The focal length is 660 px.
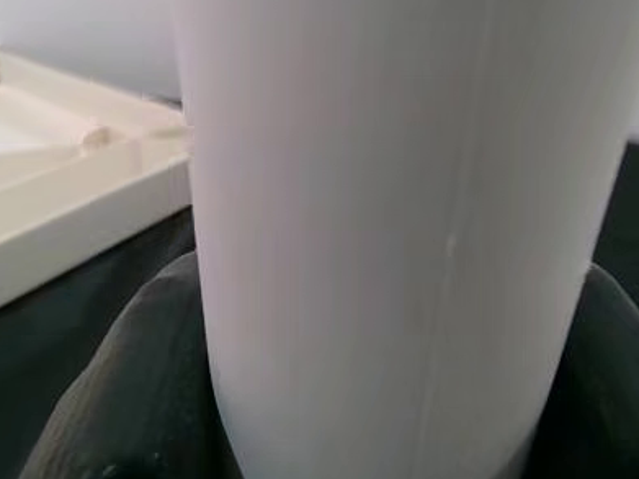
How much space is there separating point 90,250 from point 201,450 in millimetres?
322

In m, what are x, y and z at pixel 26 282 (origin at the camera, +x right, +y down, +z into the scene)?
(-0.149, 0.021, 0.335)

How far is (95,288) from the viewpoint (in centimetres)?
33.6

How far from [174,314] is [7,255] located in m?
0.292

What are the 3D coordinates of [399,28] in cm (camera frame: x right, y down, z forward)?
(0.6, -1.6, 4.9)

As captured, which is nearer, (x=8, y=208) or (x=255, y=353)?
(x=255, y=353)

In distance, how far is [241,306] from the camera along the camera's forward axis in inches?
2.26

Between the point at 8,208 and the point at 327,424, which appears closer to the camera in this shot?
the point at 327,424

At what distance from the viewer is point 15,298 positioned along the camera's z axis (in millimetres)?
331

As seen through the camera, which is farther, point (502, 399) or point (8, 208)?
point (8, 208)

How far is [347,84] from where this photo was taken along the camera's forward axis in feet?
0.170

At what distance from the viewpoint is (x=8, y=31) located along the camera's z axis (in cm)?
58.6

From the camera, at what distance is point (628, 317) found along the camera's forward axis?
0.068 m

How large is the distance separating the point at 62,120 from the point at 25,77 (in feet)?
0.318

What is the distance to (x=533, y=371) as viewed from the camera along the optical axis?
0.199 feet

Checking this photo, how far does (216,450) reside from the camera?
0.222 feet

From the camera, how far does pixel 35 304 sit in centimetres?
32.4

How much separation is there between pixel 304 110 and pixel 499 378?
2.8cm

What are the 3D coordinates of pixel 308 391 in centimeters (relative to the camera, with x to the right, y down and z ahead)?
(-0.1, 1.3, 5.8)
